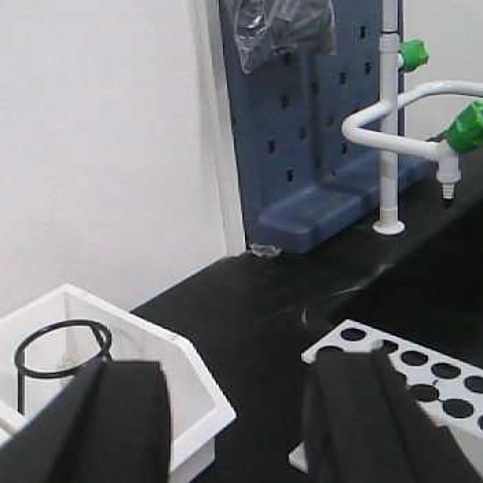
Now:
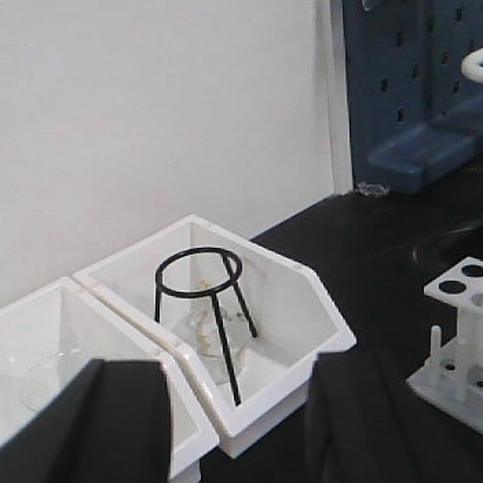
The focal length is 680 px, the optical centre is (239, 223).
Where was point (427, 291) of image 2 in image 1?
[305, 357]
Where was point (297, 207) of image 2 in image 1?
[189, 270]
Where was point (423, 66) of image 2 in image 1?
[310, 128]
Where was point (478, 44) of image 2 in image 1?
[360, 106]
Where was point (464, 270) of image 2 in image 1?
[343, 334]
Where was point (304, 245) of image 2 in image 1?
[188, 313]
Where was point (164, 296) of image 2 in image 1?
[26, 378]
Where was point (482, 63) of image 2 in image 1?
[362, 126]
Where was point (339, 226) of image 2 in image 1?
[230, 289]
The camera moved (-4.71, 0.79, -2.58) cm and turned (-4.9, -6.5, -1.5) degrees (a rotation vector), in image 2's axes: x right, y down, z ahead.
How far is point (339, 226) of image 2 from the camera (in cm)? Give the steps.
In image 1: (230, 289)
Lens distortion: small
Without the rotation = (230, 289) rotated by (4.9, 6.5, 1.5) degrees = (306, 232)
Parallax in x = 306 - 339 = -33 px
Pixels from centre = 306 - 239 = 67 px
Depth = (focal length * move right - pixels from centre * move ahead) / parallax = (680 * (-4.71) - 67 * (-2.58)) / (-33) = (-3202.8 - (-172.86)) / (-33) = -3029.94 / (-33) = 91.8 cm
